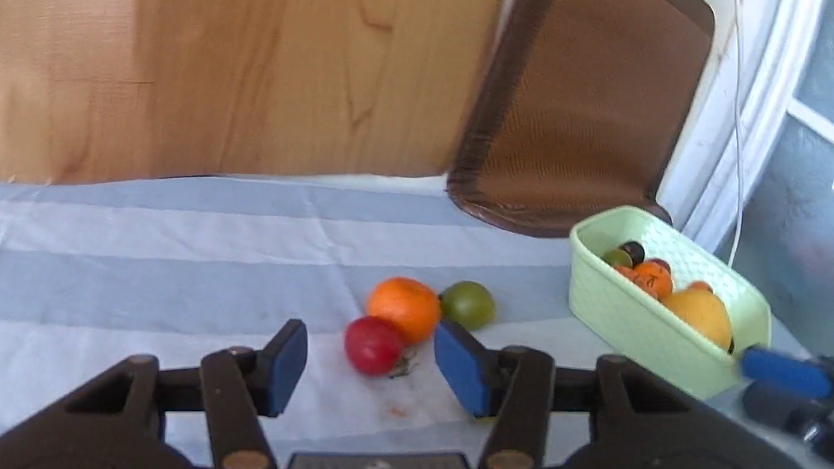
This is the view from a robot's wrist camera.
Edge to edge, how wide is the small red fruit at (371, 339)?
Options: 0.007 metres | 0.014 metres | 0.051 metres | 0.027 metres
=> 0.027 metres
Which is at a greater distance from the camera, the small red fruit at (371, 339) or the green fruit at (467, 304)?
Options: the green fruit | the small red fruit
=> the green fruit
Please determine how far apart the green fruit at (467, 304) and the yellow fruit at (701, 309) are.
Options: 0.273 metres | 0.156 metres
=> 0.156 metres
What's the z-distance of the yellow fruit at (701, 309) from the camera?
Options: 0.225 metres | 0.124 metres
=> 0.225 metres
